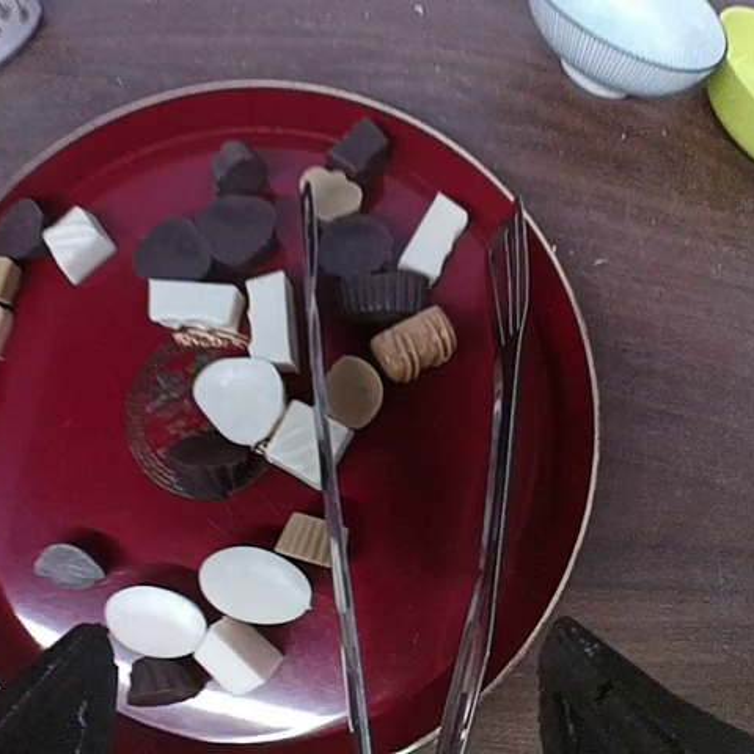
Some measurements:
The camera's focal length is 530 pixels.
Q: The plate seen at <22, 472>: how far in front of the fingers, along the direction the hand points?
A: Roughly 11.4 cm.
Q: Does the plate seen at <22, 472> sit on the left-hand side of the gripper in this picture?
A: Yes.
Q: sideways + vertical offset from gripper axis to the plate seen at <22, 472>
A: Left: 13.3 cm, down: 3.9 cm.
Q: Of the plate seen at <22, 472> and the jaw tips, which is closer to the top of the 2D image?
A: The plate seen at <22, 472>.
